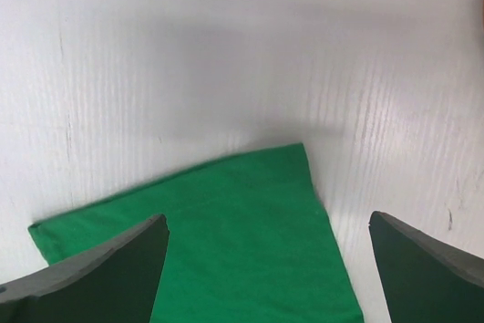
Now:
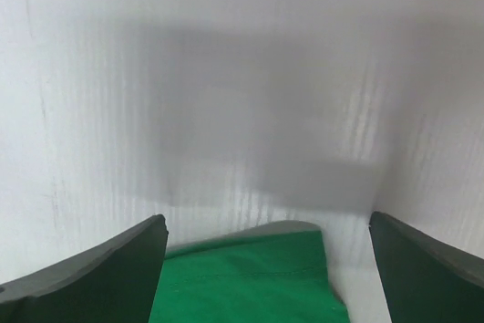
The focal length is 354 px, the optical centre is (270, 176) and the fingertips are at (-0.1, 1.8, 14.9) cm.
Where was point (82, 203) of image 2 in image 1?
[94, 134]
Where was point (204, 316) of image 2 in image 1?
[205, 234]
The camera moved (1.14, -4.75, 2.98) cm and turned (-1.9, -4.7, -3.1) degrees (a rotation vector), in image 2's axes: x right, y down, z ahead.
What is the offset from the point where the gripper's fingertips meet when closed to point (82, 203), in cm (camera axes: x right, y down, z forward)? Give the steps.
Same point in image 1: (94, 134)
Lens distortion: small
Without the rotation = (94, 134) rotated by (1.9, 4.7, 3.1) degrees = (131, 115)
Parallax in y = 115 - 203 = -88 px
Pixels from centre = 115 - 176 = -61 px
Depth = (focal length · move down - pixels from centre · move ahead) / parallax = (354 · (-4.75) - (-61) · 2.98) / (-88) = (-1681.5 - (-181.78)) / (-88) = -1499.72 / (-88) = 17.0 cm
Right of the camera = (x - centre x) · depth / focal length = (82 - 270) · 17.0 / 354 = -9.0 cm
Down from the camera = (y - centre y) · depth / focal length = (203 - 176) · 17.0 / 354 = 1.3 cm
Offset = (right, down, depth) - fingertips = (-9.0, 1.3, 17.0) - (-0.1, 1.8, 14.9) = (-8.9, -0.5, 2.1) cm
Would the fingertips close on that exact spot? no
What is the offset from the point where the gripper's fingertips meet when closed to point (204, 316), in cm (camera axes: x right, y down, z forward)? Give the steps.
Same point in image 1: (205, 234)
Lens distortion: small
Without the rotation = (205, 234) rotated by (1.9, 4.7, 3.1) degrees = (232, 219)
Parallax in y = 219 - 316 = -97 px
Pixels from centre = 219 - 176 = 43 px
Depth = (focal length · move down - pixels from centre · move ahead) / parallax = (354 · (-4.75) - 43 · 2.98) / (-97) = (-1681.5 - 128.14) / (-97) = -1809.64 / (-97) = 18.7 cm
Right of the camera = (x - centre x) · depth / focal length = (204 - 270) · 18.7 / 354 = -3.5 cm
Down from the camera = (y - centre y) · depth / focal length = (316 - 176) · 18.7 / 354 = 7.4 cm
Offset = (right, down, depth) - fingertips = (-3.5, 7.4, 18.7) - (-0.1, 1.8, 14.9) = (-3.4, 5.6, 3.8) cm
Would the fingertips close on that exact spot? no
